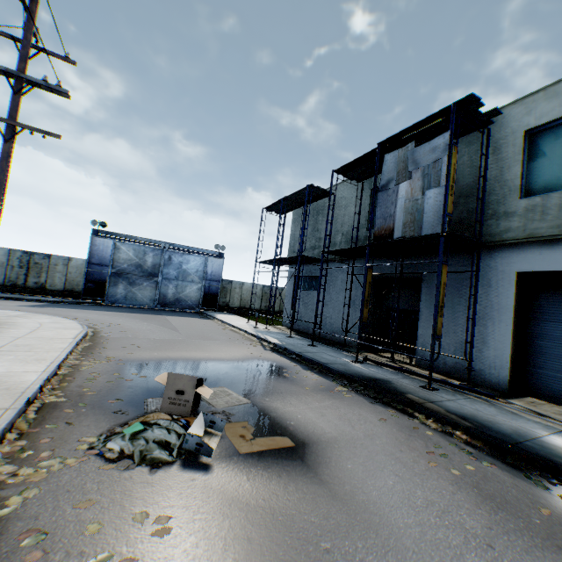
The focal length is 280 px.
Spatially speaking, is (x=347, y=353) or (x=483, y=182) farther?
(x=347, y=353)

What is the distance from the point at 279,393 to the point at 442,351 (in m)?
7.62

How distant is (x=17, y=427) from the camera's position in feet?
13.2

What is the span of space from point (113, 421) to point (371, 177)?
14623 mm

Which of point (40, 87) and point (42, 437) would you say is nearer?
point (42, 437)

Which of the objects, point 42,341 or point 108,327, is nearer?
point 42,341

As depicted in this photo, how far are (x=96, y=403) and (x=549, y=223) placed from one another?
1277cm

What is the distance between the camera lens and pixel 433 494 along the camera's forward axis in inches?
147

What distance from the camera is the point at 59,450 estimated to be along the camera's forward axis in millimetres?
3688

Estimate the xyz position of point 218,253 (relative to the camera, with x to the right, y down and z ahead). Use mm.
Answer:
(-6546, -2884, 29297)

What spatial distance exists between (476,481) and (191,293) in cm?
2640

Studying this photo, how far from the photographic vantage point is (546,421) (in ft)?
22.0

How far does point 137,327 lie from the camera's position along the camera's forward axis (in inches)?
564

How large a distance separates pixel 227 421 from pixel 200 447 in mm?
1235

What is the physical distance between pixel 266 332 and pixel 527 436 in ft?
41.8

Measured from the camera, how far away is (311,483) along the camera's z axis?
3652 mm

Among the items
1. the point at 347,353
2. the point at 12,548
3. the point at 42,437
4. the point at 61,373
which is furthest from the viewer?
the point at 347,353

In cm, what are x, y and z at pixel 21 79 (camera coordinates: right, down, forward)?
(-731, -568, 792)

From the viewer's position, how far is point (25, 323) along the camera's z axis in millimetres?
10727

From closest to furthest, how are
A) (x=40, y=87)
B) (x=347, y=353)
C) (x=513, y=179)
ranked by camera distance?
(x=40, y=87) → (x=513, y=179) → (x=347, y=353)

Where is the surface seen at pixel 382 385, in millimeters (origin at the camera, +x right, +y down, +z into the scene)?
(2944, 3020, 8156)

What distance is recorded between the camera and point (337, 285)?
17203 mm

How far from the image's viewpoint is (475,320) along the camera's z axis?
10188 mm
